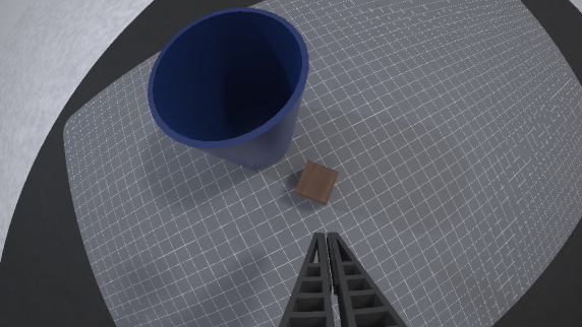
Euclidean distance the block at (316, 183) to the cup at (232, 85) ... 3.5 in.
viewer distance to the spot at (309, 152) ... 7.6 in.
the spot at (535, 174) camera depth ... 7.0 in.
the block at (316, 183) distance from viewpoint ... 6.5 in.
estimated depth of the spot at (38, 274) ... 7.1 in.
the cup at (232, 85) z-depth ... 6.8 in.
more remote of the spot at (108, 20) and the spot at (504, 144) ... The spot at (108, 20).
